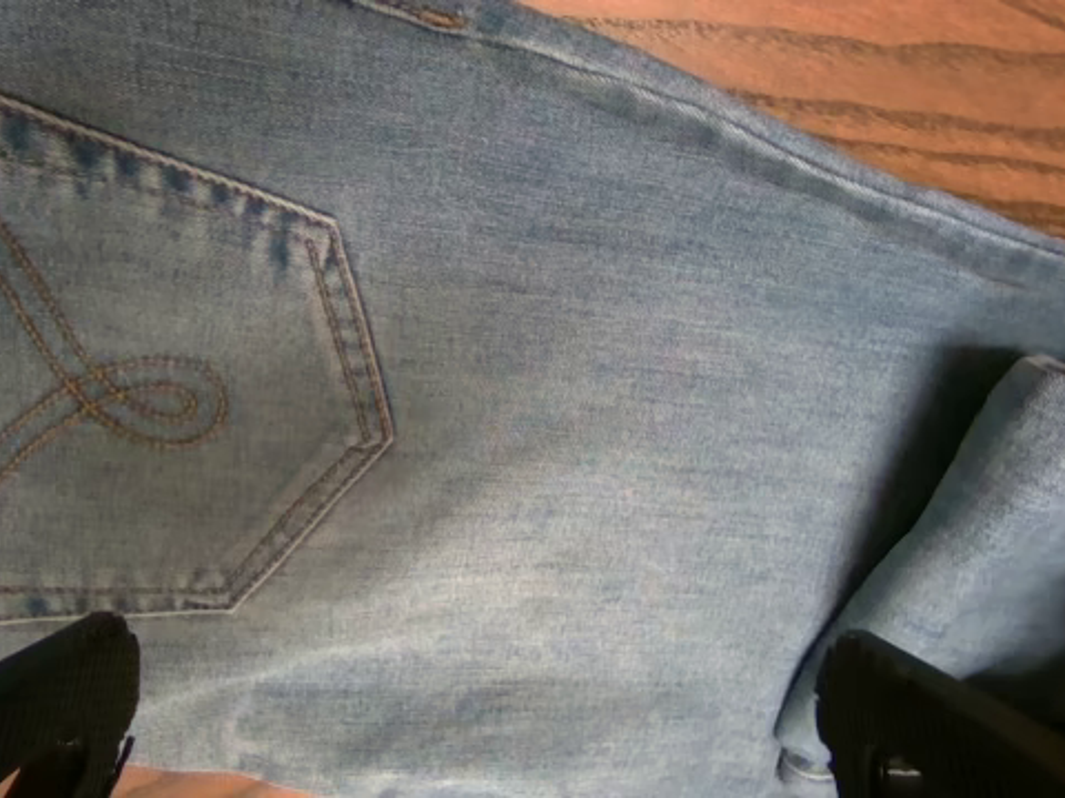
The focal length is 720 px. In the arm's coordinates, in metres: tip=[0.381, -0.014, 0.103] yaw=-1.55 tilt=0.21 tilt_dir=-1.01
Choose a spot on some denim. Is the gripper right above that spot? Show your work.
Denim: pixel (356, 342)
Spot straight below the gripper: (407, 386)
Offset right in the picture ≈ -0.014 m
Offset up in the picture ≈ 0.013 m
Picture right, in the arm's axes = (cos(yaw), sin(yaw)) = (cos(-1.55), sin(-1.55)) = (0.021, -1.000)
Picture up, in the arm's axes = (-sin(yaw), cos(yaw)) = (1.000, 0.021)
Move = offset right * picture right + offset up * picture up = -0.014 * (0.021, -1.000) + 0.013 * (1.000, 0.021) = (0.013, 0.014) m
Target = tip + move = (0.381, -0.014) + (0.013, 0.014) = (0.394, 0.000) m
Distance to move = sqrt(0.013^2 + 0.014^2) = 0.019 m
Lined up (within 0.02 m)? 0.019 < 0.02, so yes
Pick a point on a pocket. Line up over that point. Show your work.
Pocket: pixel (78, 402)
Spot straight below the gripper: (407, 386)
Offset right in the picture ≈ -0.085 m
Offset up in the picture ≈ 0.000 m
Picture right, in the arm's axes = (cos(yaw), sin(yaw)) = (cos(-1.55), sin(-1.55)) = (0.021, -1.000)
Picture up, in the arm's axes = (-sin(yaw), cos(yaw)) = (1.000, 0.021)
Move = offset right * picture right + offset up * picture up = -0.085 * (0.021, -1.000) + 0.000 * (1.000, 0.021) = (-0.002, 0.085) m
Target = tip + move = (0.381, -0.014) + (-0.002, 0.085) = (0.379, 0.071) m
Distance to move = sqrt((-0.002)^2 + 0.085^2) = 0.085 m
Lined up before moving (within 0.02 m)? 0.085 >= 0.02, so no
